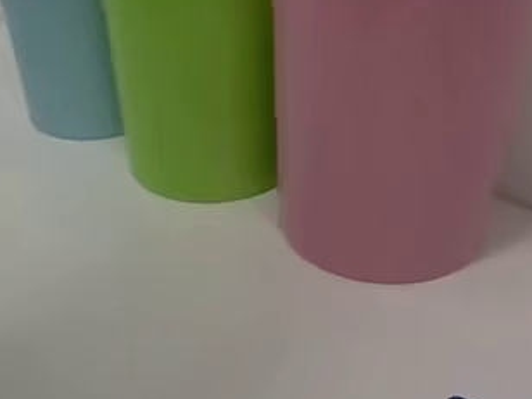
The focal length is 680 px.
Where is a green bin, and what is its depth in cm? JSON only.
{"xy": [196, 37], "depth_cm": 47.1}
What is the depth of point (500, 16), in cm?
35.3
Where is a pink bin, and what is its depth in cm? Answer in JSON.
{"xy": [403, 92], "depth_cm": 37.7}
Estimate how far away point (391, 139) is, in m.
0.395
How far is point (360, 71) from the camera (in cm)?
37.8
